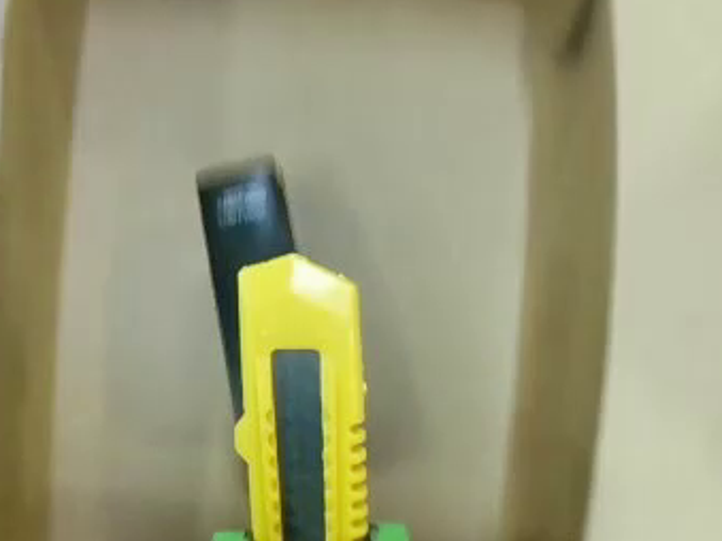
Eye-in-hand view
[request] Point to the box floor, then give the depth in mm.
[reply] (139, 258), 287 millimeters
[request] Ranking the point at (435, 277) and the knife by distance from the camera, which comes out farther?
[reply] the point at (435, 277)
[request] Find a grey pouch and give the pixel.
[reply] not found
